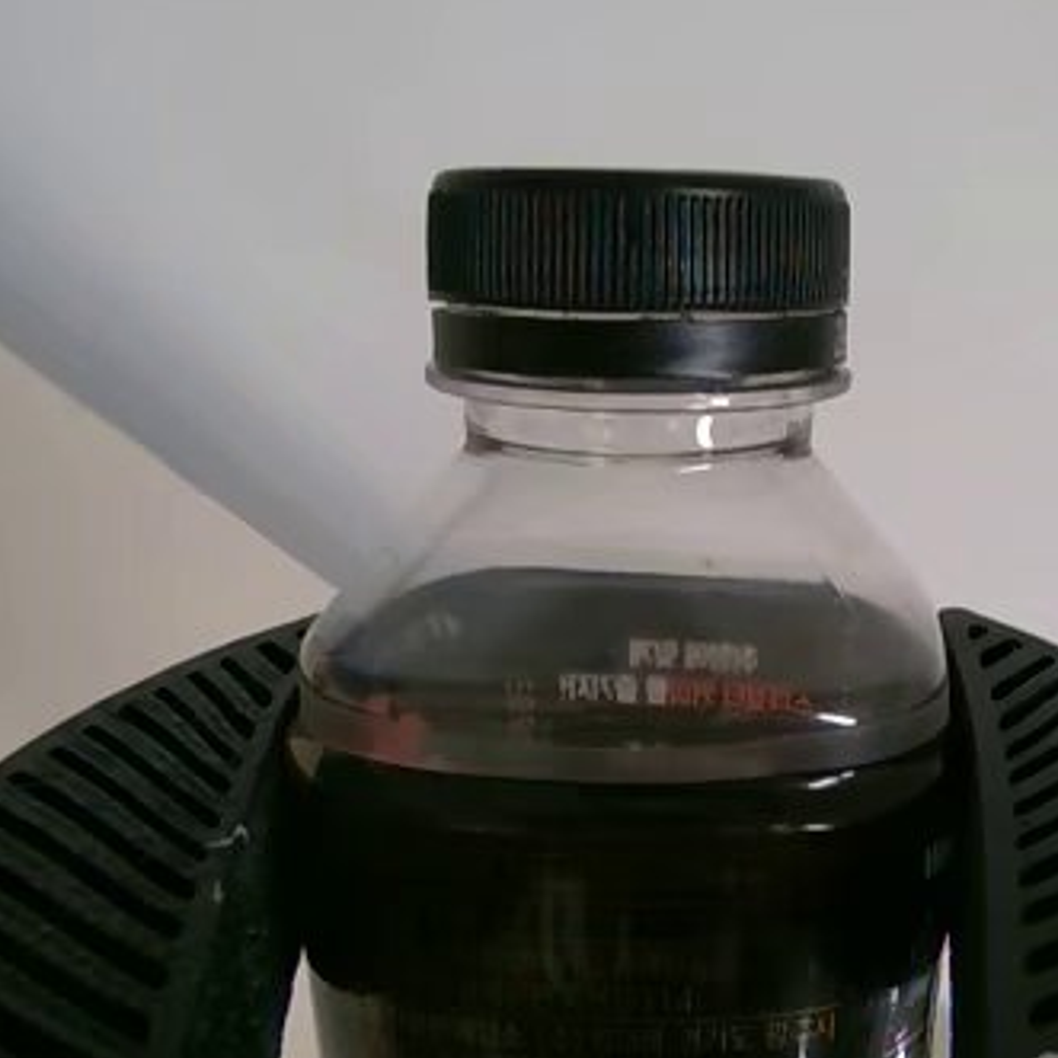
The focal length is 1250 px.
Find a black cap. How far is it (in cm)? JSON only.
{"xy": [653, 279], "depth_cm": 10.0}
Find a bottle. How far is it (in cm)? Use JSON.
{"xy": [618, 848], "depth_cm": 9.4}
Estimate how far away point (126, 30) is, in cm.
43.3
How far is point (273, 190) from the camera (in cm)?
49.2
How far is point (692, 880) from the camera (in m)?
0.095
